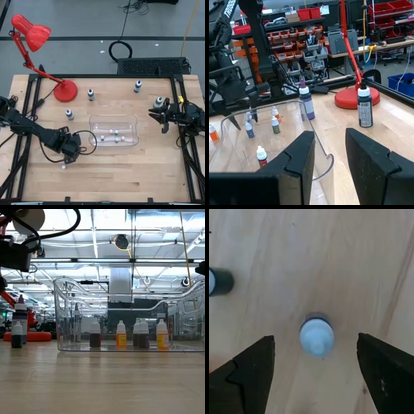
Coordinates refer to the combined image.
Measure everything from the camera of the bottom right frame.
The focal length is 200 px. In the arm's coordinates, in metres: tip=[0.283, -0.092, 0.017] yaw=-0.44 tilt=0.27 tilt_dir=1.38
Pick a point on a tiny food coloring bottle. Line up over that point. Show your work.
Tiny food coloring bottle: pixel (316, 337)
Spot straight below the gripper: (314, 339)
Error right in the picture: about 0.001 m
Error up in the picture: about 0.004 m
Picture right, in the arm's axes = (cos(yaw), sin(yaw)) = (cos(-0.44), sin(-0.44)) = (0.905, -0.426)
Picture up, in the arm's axes = (-sin(yaw), cos(yaw)) = (0.426, 0.905)
Move = error right * picture right + error up * picture up = 0.001 * (0.905, -0.426) + 0.004 * (0.426, 0.905) = (0.003, 0.003) m
Target = tip + move = (0.283, -0.092) + (0.003, 0.003) = (0.286, -0.089) m
Length of the move = sqrt(0.003^2 + 0.003^2) = 0.004 m
Already lined up (within 0.02 m)? 0.004 < 0.02, so yes
